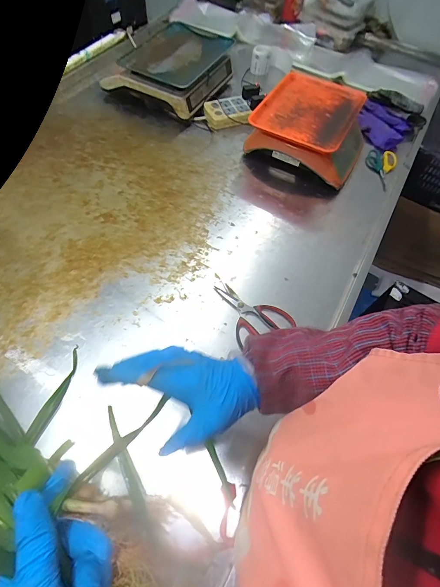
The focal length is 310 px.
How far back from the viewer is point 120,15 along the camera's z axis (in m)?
1.56

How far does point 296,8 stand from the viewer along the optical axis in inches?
50.37

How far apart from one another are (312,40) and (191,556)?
1565 millimetres

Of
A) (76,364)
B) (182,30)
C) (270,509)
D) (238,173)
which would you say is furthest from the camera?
(182,30)

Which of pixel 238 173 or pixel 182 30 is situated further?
pixel 182 30

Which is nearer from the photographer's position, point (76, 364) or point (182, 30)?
point (76, 364)

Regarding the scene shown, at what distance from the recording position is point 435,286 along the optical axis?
60.97 inches

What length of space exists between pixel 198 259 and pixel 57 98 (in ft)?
2.46

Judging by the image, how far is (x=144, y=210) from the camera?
767 millimetres

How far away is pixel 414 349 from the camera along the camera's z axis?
32.1cm

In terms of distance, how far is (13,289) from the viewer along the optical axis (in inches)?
25.20

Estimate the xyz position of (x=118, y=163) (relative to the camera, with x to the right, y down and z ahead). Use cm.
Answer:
(-28.0, -35.7, 84.2)

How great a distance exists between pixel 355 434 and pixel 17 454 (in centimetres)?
51.4

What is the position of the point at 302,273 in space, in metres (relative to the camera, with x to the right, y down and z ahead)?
(0.187, -0.045, 0.692)

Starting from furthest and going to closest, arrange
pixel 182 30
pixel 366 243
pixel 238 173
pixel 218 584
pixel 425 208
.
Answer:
pixel 425 208 > pixel 182 30 > pixel 238 173 > pixel 366 243 > pixel 218 584

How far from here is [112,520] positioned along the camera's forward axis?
0.43m

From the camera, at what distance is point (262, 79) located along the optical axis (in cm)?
110.0

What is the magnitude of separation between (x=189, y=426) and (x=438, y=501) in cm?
22.7

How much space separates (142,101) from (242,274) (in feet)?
2.24

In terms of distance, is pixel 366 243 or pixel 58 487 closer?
pixel 58 487

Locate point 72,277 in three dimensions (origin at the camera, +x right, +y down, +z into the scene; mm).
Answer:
(-316, -34, 658)

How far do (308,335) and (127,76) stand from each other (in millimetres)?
947

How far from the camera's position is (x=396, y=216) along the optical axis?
1285mm
